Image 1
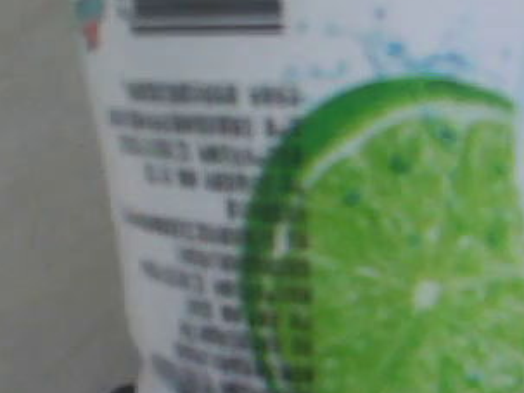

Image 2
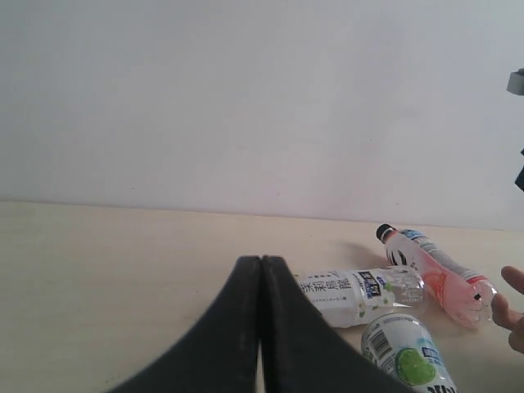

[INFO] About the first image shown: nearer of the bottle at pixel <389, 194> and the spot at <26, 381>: bottle at pixel <389, 194>
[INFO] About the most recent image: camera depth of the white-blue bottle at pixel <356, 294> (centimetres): 45.3
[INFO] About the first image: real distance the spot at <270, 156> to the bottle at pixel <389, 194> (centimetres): 1.2
